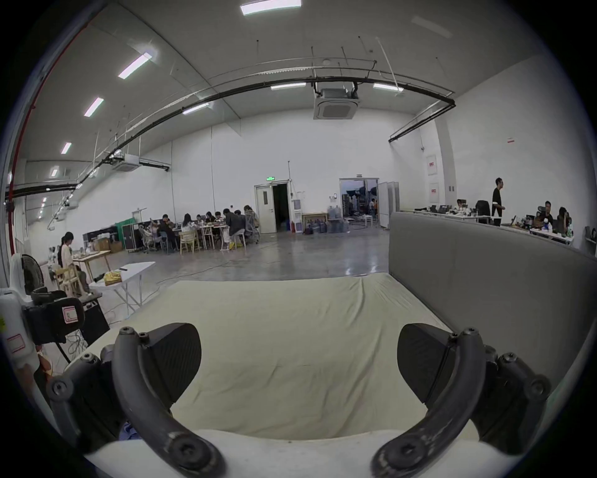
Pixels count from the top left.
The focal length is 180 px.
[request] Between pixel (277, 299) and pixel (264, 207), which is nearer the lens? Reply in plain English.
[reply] It looks like pixel (277, 299) is nearer.
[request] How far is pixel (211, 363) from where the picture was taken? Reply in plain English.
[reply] 56.9 centimeters or so.
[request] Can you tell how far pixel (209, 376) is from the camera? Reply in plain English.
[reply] Estimated at 49.6 centimeters.
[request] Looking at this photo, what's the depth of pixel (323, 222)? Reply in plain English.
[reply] Around 648.8 centimeters.
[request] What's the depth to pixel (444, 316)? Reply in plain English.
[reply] Roughly 61.9 centimeters.
